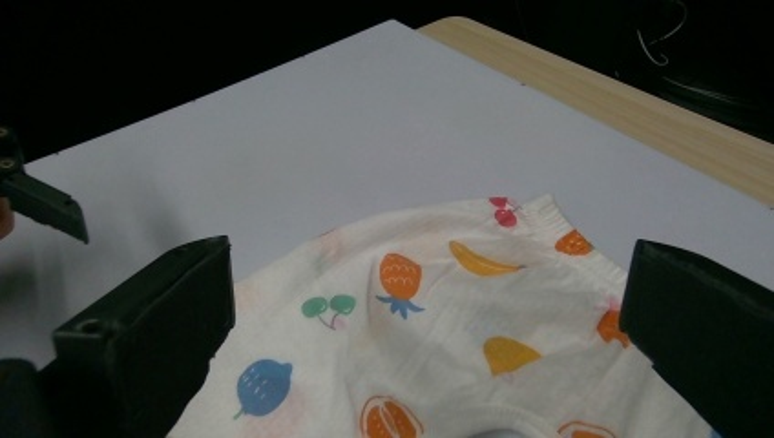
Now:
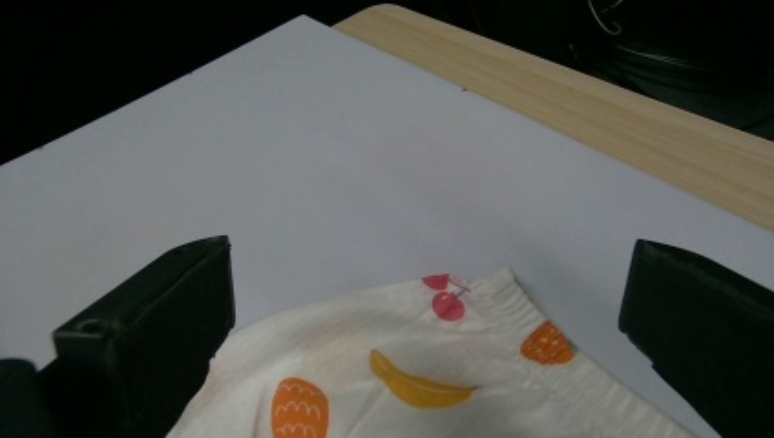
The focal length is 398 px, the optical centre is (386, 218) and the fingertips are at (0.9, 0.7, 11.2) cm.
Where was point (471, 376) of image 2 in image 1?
[519, 259]
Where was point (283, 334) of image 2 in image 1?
[388, 227]
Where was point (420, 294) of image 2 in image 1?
[486, 208]
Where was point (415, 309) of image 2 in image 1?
[482, 217]
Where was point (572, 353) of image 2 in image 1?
[590, 249]
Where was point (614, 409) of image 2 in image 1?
[615, 280]
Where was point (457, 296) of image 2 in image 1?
[512, 212]
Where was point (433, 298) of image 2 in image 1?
[495, 212]
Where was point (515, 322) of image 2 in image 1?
[552, 229]
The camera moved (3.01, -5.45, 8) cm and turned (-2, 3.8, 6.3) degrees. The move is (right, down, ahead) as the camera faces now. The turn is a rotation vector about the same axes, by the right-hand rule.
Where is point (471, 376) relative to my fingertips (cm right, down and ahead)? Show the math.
Match in image 1: (519, 259)
Lens distortion: small
Corrected for the turn = (519, 259) rotated by (2, -3.8, -6.3) degrees = (493, 231)
Disparity in y = 231 − 376 = -145 px
Pixels from centre = 231 − 218 = 13 px
Depth = (focal length × move down − pixels from centre × move ahead) / disparity = (398 × (-5.45) − 13 × 8) / (-145) = (-2169.1 − 104) / (-145) = -2273.1 / (-145) = 15.7 cm
Right of the camera = (x − centre x) × depth / focal length = (471 − 386) × 15.7 / 398 = 3.4 cm
Down from the camera = (y − centre y) × depth / focal length = (376 − 218) × 15.7 / 398 = 6.2 cm
From the fingertips = (right, down, depth) − fingertips = (3.4, 6.2, 15.7) − (0.9, 0.7, 11.2) = (2.5, 5.5, 4.5) cm
Between the fingers? no
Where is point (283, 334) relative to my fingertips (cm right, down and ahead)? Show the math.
Match in image 1: (388, 227)
Lens distortion: small
Corrected for the turn = (388, 227) rotated by (2, -3.8, -6.3) degrees = (362, 214)
Disparity in y = 214 − 334 = -120 px
Pixels from centre = 214 − 218 = -4 px
Depth = (focal length × move down − pixels from centre × move ahead) / disparity = (398 × (-5.45) − (-4) × 8) / (-120) = (-2169.1 − (-32)) / (-120) = -2137.1 / (-120) = 17.8 cm
Right of the camera = (x − centre x) × depth / focal length = (283 − 386) × 17.8 / 398 = -4.6 cm
Down from the camera = (y − centre y) × depth / focal length = (334 − 218) × 17.8 / 398 = 5.2 cm
From the fingertips = (right, down, depth) − fingertips = (-4.6, 5.2, 17.8) − (0.9, 0.7, 11.2) = (-5.5, 4.5, 6.6) cm
Between the fingers? no
